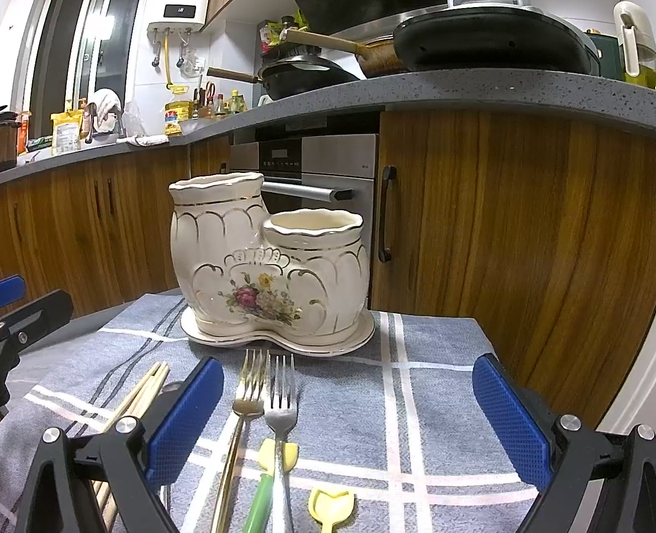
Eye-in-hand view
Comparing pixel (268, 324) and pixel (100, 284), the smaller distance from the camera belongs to pixel (268, 324).
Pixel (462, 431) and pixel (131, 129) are 1.844 metres apart.
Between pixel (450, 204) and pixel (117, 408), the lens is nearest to pixel (117, 408).
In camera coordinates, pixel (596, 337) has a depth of 0.255 metres.
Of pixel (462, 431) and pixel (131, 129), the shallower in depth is pixel (462, 431).
